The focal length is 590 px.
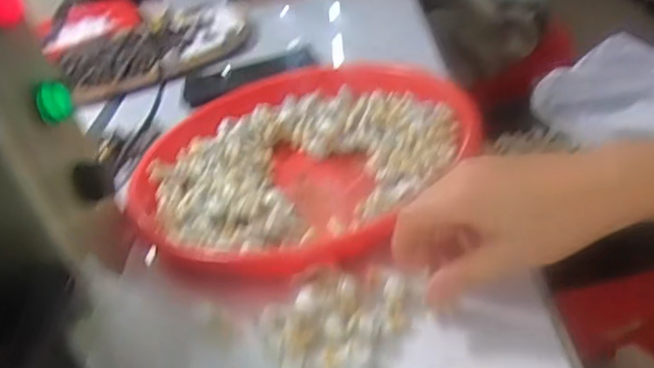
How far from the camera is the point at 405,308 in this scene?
0.362 meters

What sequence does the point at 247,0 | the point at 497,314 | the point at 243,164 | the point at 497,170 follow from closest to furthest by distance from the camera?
1. the point at 497,170
2. the point at 497,314
3. the point at 243,164
4. the point at 247,0

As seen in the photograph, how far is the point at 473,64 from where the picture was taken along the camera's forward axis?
1.250 meters

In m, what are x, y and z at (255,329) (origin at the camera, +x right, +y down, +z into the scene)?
(-0.045, 0.091, 0.373)

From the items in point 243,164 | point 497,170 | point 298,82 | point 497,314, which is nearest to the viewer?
point 497,170

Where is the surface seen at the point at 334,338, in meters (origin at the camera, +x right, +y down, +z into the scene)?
(0.004, 0.092, 0.351)

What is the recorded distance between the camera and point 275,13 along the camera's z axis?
1.081 m

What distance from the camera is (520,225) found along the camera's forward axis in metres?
0.315

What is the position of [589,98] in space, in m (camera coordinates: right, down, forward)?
(0.363, -0.117, 0.818)

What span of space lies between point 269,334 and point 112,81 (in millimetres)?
564

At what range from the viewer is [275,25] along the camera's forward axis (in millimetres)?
1107

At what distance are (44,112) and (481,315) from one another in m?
0.304

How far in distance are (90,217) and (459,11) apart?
102.5 centimetres

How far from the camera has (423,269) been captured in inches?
14.40

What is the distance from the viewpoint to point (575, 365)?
1.033 feet

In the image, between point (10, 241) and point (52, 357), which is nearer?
point (52, 357)

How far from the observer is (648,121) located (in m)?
0.804

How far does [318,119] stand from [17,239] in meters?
0.296

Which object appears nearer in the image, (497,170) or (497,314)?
(497,170)

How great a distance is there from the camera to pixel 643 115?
80.4 cm

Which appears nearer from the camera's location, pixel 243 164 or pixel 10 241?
pixel 10 241

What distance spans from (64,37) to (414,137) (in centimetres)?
78.2

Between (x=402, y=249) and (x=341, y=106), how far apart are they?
0.257 meters
